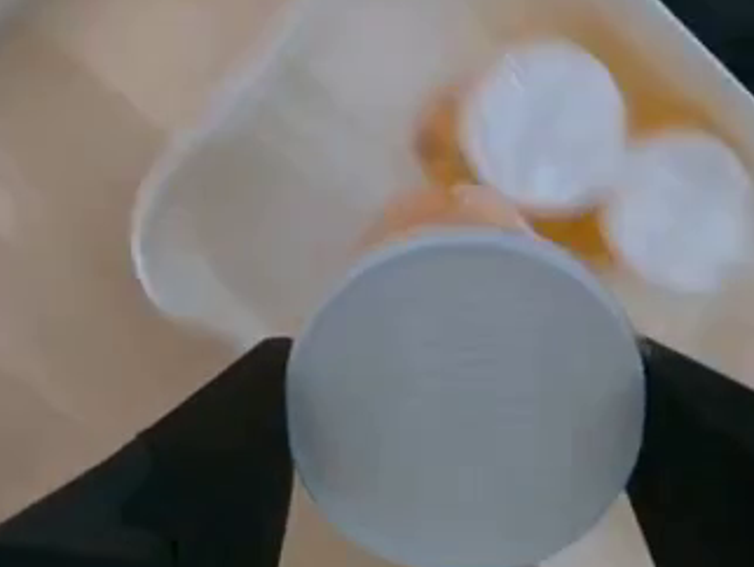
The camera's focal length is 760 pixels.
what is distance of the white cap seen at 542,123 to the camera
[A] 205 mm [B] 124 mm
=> [A]
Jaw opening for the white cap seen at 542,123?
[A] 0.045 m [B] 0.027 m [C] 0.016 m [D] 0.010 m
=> [A]
